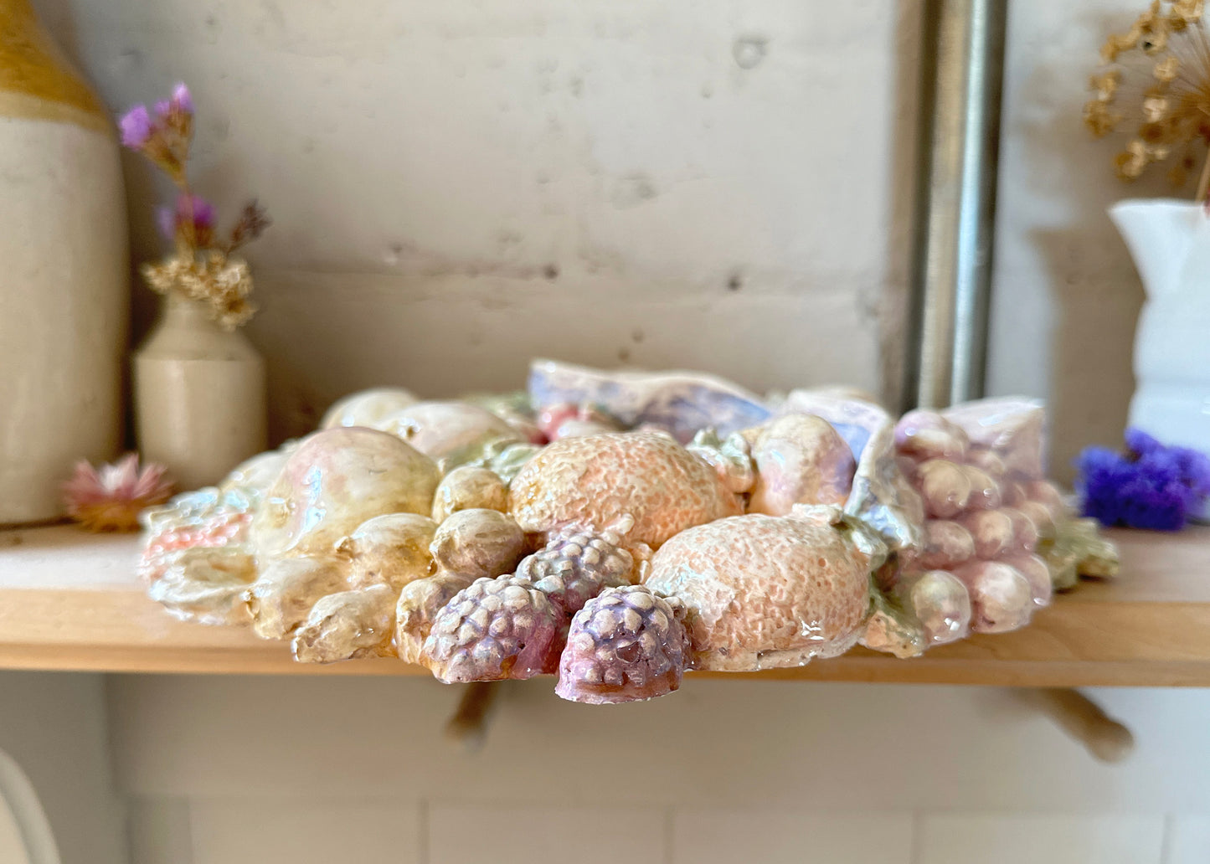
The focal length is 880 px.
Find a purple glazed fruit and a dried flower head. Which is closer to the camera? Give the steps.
Purple glazed fruit: pixel (623, 649), depth ≈ 20.7 cm
Dried flower head: pixel (193, 217), depth ≈ 40.7 cm
Depths: 20.7 < 40.7
Closer to the camera: purple glazed fruit
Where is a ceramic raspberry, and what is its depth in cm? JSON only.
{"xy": [492, 633], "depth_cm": 21.3}
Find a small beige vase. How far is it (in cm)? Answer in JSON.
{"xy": [198, 394], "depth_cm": 39.9}
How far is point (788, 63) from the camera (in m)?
0.46
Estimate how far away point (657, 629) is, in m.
0.21
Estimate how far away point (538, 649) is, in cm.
21.8
